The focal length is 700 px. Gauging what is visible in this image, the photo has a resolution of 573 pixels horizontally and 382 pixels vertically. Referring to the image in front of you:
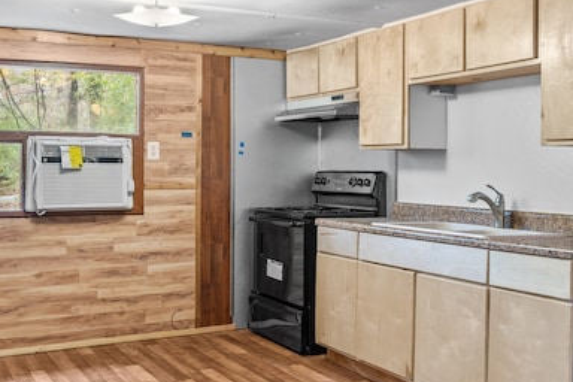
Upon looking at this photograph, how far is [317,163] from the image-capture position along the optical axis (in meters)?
5.71

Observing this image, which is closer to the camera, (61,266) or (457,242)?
(457,242)

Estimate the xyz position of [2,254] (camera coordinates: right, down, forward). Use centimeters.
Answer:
(-190, 42, 451)

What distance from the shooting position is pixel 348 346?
4.25 meters

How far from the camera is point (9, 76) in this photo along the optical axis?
457 centimetres

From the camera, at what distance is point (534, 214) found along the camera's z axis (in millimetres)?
3891

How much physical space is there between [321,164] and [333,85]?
0.89 m

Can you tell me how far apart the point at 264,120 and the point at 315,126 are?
45cm

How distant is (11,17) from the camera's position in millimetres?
4167

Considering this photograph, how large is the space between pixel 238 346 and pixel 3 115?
226cm

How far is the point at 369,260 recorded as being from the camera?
4.09 m

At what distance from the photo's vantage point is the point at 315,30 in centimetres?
466

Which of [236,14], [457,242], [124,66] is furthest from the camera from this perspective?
[124,66]

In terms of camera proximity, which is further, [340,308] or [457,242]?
[340,308]

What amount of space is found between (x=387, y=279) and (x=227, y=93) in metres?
2.13

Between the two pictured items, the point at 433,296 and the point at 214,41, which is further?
the point at 214,41

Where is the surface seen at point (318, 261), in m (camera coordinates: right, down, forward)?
(0.20, 0.46, 4.58)

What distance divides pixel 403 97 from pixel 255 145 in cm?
150

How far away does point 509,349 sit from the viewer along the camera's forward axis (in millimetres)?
3202

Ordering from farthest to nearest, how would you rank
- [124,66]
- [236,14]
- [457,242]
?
[124,66], [236,14], [457,242]

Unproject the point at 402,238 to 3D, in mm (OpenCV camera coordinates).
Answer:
(621, 254, 3842)

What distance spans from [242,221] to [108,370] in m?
1.67

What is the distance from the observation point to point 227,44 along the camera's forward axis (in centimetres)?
523
